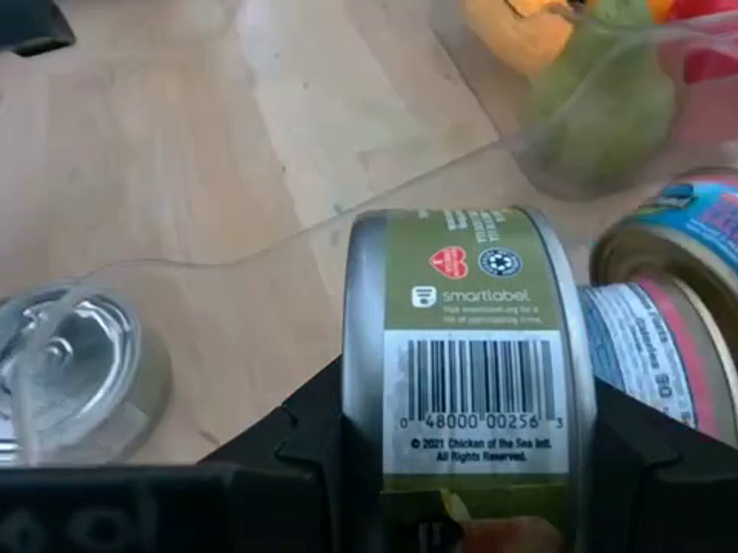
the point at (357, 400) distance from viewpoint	74 millimetres
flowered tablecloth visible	false
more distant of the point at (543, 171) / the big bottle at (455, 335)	no big bottle visible
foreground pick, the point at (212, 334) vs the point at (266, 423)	the point at (266, 423)
